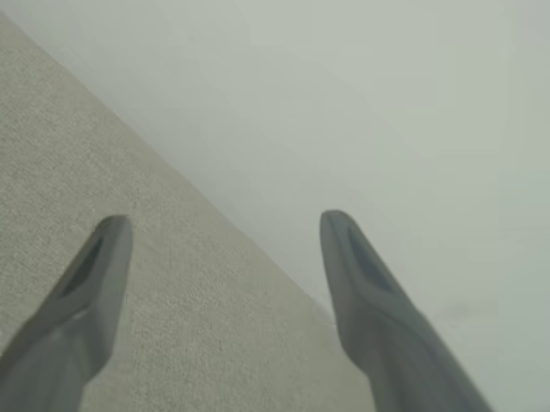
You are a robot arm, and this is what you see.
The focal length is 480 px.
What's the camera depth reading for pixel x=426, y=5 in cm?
~56.8 centimeters

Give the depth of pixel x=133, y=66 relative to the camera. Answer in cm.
~57.5 centimeters

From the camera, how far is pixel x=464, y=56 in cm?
~61.0 centimeters

